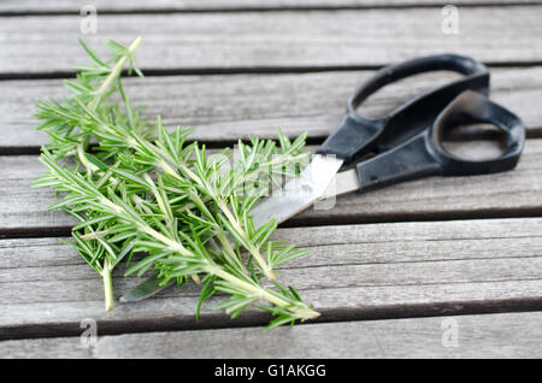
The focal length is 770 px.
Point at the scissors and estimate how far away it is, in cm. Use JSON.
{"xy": [393, 141], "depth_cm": 35.5}
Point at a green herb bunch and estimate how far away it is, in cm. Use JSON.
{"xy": [166, 194], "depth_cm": 30.4}
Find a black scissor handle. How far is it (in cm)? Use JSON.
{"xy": [407, 113], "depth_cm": 35.0}
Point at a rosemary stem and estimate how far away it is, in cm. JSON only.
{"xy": [264, 294], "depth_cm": 28.4}
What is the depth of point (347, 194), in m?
0.340
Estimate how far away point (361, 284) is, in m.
0.313
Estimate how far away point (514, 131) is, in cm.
34.6
